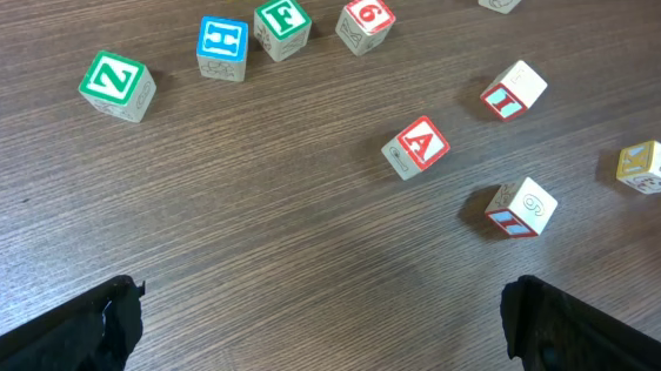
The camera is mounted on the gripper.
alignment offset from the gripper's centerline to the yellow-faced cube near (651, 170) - Right by 9.7 in, down by 2.4 in
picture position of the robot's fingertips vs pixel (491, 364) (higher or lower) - Higher
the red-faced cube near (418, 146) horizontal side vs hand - Right
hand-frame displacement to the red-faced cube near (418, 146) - Right by 2.3 in, down by 1.2 in, forward by 6.4 in
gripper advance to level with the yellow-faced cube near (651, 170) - 7.3 in
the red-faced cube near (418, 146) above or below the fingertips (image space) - Above
